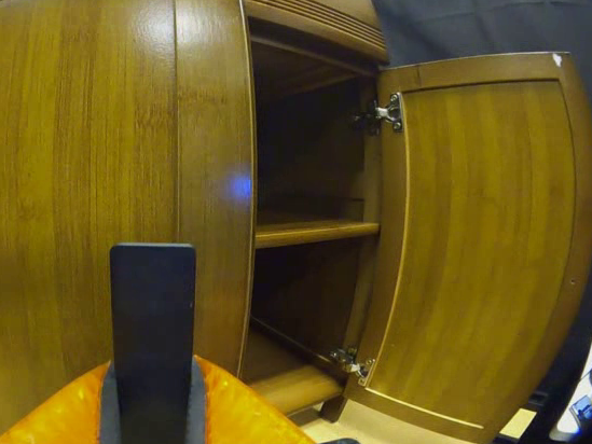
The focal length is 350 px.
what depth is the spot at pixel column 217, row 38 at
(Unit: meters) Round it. 0.14 meters, roughly.
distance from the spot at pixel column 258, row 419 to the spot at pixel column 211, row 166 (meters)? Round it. It comes to 0.12 meters.
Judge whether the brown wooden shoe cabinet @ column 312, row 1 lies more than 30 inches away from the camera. no
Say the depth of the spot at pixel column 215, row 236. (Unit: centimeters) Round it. 15 centimeters, roughly.
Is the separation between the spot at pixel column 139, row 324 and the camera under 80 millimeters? no
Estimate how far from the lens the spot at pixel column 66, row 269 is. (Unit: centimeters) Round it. 14 centimeters.
